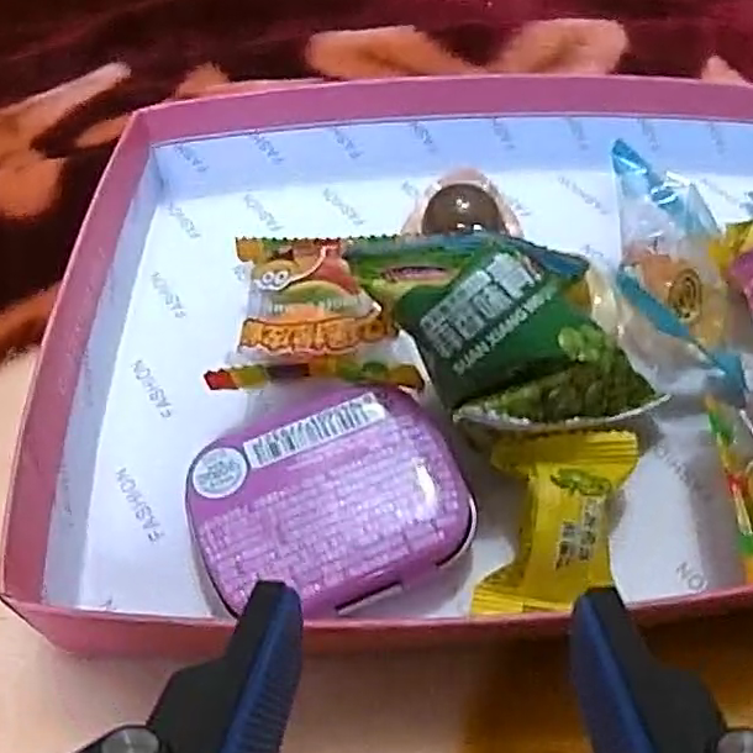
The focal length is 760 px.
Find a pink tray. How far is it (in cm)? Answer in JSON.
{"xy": [67, 406], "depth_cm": 17.1}
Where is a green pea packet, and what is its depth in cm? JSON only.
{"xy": [525, 332], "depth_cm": 15.6}
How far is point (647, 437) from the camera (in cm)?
18.4
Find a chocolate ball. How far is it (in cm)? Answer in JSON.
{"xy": [468, 209], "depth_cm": 21.7}
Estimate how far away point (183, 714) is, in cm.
8.5
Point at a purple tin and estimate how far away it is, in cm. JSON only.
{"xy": [327, 493], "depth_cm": 15.7}
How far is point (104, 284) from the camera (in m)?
0.198
